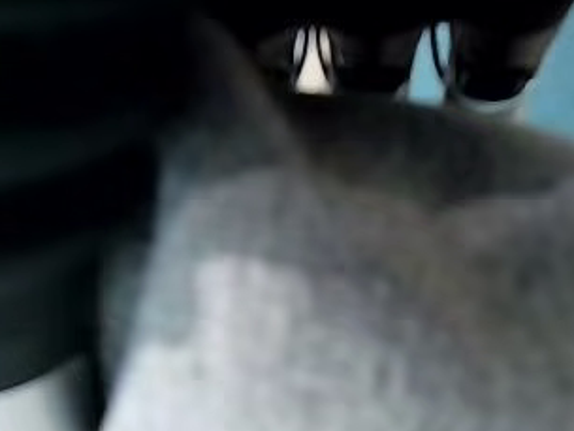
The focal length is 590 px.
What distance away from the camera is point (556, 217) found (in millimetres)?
75

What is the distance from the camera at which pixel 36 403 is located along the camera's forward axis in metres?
0.070

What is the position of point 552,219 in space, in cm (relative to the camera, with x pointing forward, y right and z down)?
(7.4, 3.3, 0.0)

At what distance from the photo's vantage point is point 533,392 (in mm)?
59

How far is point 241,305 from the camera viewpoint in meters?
0.065

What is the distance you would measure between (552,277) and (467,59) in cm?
4.7

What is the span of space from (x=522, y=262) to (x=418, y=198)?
0.60 inches

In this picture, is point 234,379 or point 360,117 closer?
point 234,379

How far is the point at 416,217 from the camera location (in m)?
0.074

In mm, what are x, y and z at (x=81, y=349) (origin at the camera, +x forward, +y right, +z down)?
(71, -25, 16)

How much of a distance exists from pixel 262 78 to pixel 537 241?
0.040 metres

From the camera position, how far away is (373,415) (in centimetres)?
5.7

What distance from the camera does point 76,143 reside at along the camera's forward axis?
5.8cm

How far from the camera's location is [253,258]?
67mm

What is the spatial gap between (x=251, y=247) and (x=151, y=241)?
0.040 feet

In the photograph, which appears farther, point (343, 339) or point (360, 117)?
point (360, 117)

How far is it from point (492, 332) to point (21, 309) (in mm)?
51

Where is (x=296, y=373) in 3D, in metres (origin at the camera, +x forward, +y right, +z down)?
(0.060, 0.001, 0.016)

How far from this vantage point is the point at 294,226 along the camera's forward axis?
68 millimetres

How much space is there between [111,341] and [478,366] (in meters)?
0.043
